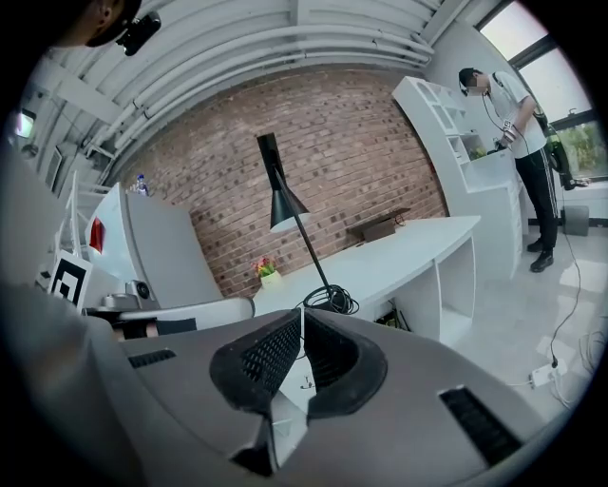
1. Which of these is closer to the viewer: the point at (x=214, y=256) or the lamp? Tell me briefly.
Going with the lamp.
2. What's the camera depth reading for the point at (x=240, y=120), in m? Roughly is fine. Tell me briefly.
Around 0.89 meters.
